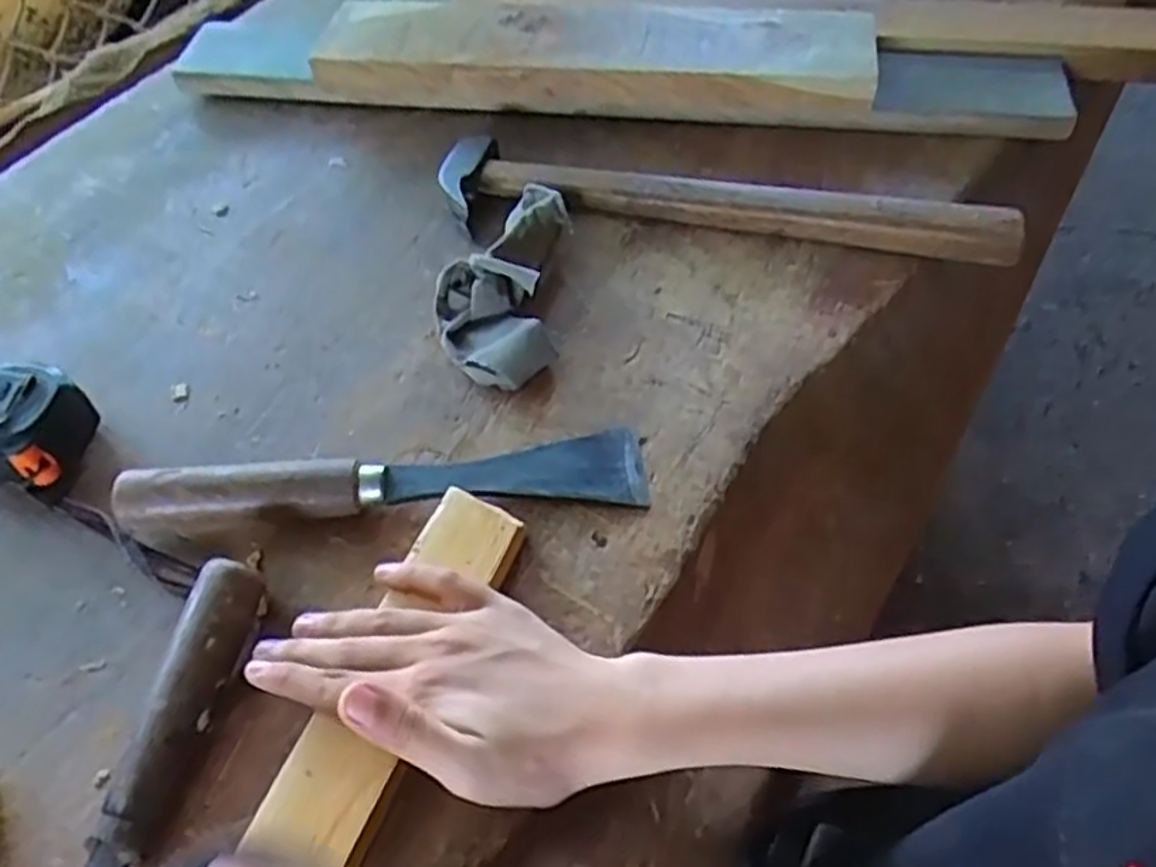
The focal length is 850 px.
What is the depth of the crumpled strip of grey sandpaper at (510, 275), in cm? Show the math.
Edge pixels: (527, 184), (508, 391)
True size across the view ≈ 12.5 cm
Apparent size = √((527 − 508)² + (391 − 184)²) = 208 px
Depth = focal length × true size ÷ apparent size = 850 × 12.5 ÷ 208 = 51.1 cm
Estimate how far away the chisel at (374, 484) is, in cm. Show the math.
Edge pixels: (112, 501), (644, 466)
True size across the view ≈ 27.3 cm
Apparent size = √((644 − 112)² + (501 − 466)²) = 533 px
Depth = focal length × true size ÷ apparent size = 850 × 27.3 ÷ 533 = 43.5 cm
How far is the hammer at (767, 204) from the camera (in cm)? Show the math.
Edge pixels: (439, 182), (1023, 219)
True size across the view ≈ 37.3 cm
Apparent size = √((1023 − 439)² + (219 − 182)²) = 585 px
Depth = focal length × true size ÷ apparent size = 850 × 37.3 ÷ 585 = 54.2 cm
